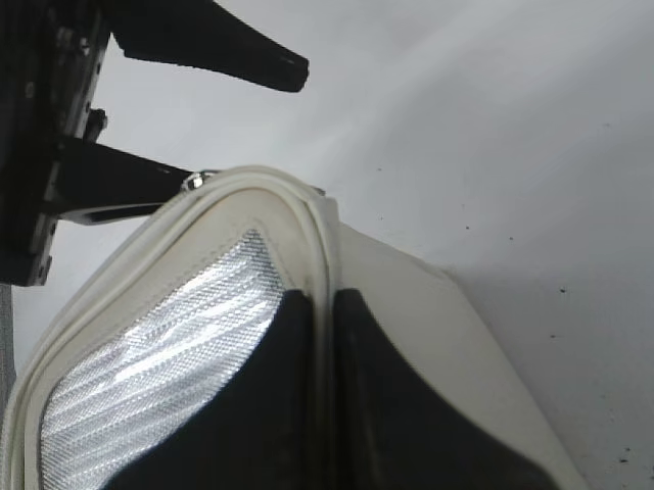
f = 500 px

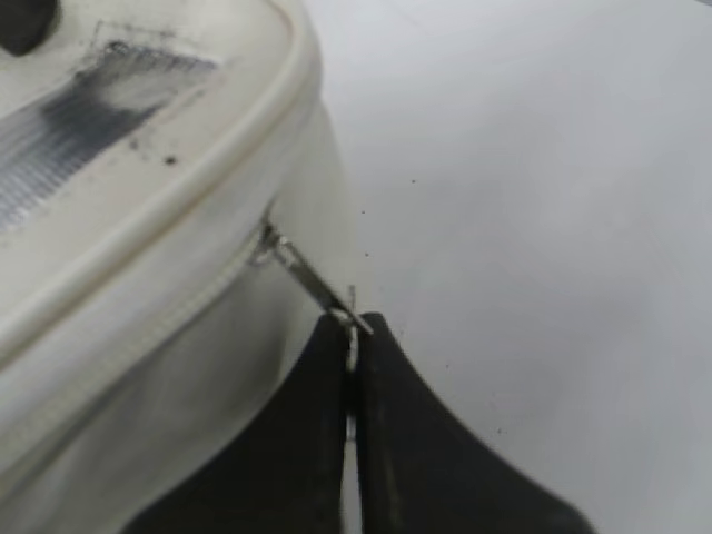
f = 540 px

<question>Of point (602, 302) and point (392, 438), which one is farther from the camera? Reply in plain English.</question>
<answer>Depth comparison of point (392, 438) and point (602, 302): the farther is point (602, 302).</answer>
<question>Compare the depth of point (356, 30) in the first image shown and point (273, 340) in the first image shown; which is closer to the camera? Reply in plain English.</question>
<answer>Of point (356, 30) in the first image shown and point (273, 340) in the first image shown, the shallower in depth is point (273, 340) in the first image shown.</answer>
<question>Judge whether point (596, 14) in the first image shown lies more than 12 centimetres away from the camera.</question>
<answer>Yes</answer>
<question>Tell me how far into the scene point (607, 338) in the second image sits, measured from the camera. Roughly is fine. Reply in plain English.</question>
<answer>The distance from the camera to point (607, 338) in the second image comes out to 16 centimetres.</answer>
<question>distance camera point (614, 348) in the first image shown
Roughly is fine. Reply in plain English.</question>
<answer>Point (614, 348) in the first image shown sits 19 centimetres from the camera.</answer>
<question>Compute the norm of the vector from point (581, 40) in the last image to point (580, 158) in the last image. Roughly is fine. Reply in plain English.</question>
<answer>Going straight from point (581, 40) in the last image to point (580, 158) in the last image covers 4 centimetres.</answer>
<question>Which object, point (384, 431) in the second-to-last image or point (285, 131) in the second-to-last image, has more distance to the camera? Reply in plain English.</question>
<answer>Of point (384, 431) in the second-to-last image and point (285, 131) in the second-to-last image, the more distant from the viewpoint is point (285, 131) in the second-to-last image.</answer>
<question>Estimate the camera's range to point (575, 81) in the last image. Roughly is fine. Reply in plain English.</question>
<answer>In camera coordinates, point (575, 81) in the last image has a depth of 19 centimetres.</answer>
